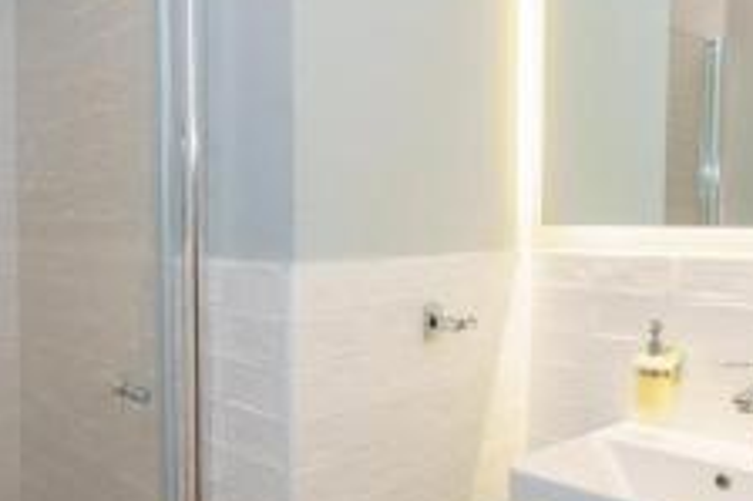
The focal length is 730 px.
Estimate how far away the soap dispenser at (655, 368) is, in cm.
131.6
